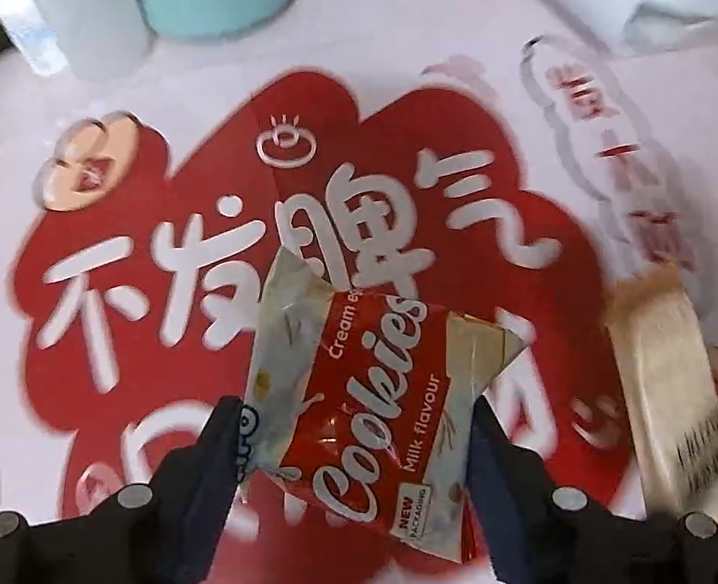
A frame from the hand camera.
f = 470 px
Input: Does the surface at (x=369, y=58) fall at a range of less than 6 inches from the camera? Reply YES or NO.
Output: NO
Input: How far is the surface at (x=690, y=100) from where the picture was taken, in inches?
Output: 11.5 inches
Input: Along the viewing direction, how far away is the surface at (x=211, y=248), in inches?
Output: 9.2 inches
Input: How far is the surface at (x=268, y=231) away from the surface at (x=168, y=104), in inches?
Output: 4.6 inches
